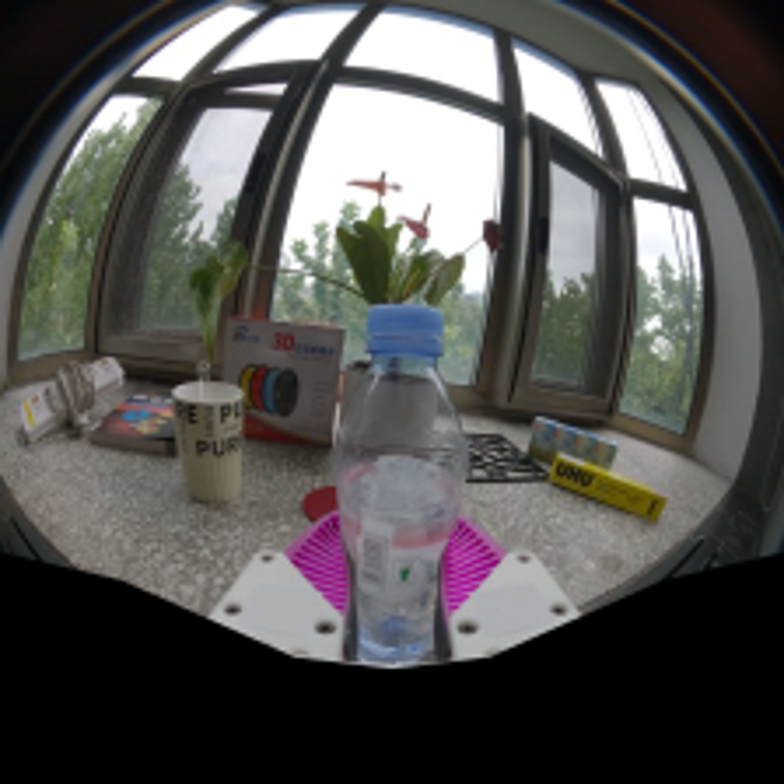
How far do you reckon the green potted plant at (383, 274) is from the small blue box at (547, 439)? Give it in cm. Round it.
That's roughly 47 cm.
